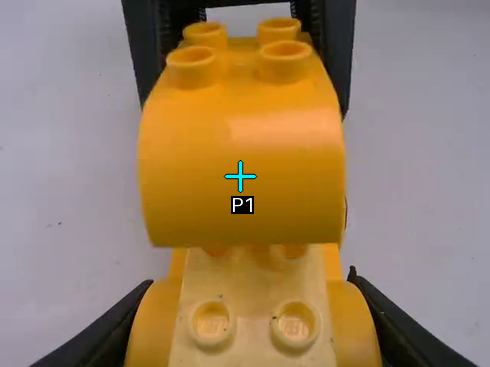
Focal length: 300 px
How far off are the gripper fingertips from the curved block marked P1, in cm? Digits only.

5.9

